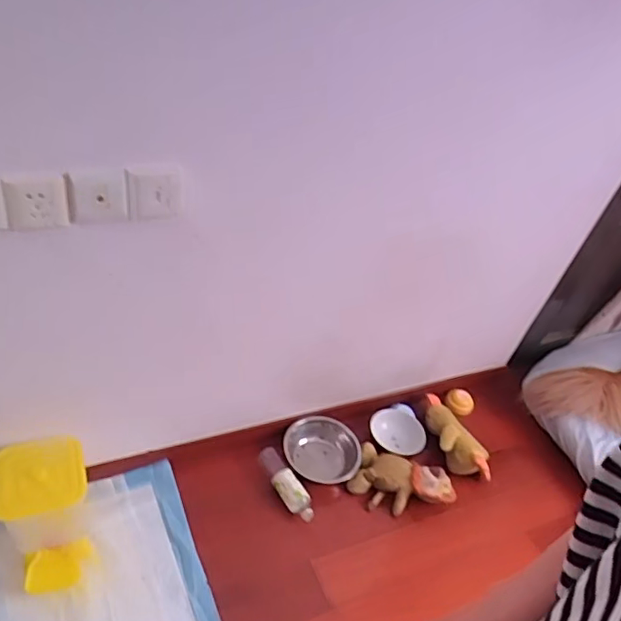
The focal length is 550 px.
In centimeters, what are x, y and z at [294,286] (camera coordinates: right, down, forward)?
(-4.0, -5.9, 137.9)

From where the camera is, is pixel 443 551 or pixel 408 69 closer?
pixel 408 69

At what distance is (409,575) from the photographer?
1.368m

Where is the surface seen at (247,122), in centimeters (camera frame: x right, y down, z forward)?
(-9.6, -28.5, 84.0)

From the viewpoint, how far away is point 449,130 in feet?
3.779

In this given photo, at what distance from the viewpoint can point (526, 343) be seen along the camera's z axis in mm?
1959

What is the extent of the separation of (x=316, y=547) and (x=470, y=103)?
110.4 centimetres

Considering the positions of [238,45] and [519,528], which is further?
[519,528]

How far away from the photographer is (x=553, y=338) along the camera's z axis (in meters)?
2.055

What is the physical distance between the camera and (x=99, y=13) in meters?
0.475

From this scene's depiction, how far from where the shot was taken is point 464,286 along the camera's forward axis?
1.648 m

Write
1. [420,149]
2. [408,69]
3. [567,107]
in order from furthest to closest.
[567,107], [420,149], [408,69]

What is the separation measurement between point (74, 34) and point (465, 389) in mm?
1628

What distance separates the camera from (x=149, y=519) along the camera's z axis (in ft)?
4.419

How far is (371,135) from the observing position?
1047 mm

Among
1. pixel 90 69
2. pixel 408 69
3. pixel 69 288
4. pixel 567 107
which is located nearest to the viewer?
pixel 90 69

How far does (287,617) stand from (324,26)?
1.204m

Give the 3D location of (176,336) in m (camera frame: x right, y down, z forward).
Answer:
(-0.329, 0.064, 1.322)

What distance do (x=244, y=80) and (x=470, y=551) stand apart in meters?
1.298

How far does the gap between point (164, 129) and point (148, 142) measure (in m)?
0.042

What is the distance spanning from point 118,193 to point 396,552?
3.653 ft

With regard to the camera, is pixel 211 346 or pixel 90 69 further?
pixel 211 346

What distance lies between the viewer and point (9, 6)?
47.9 centimetres
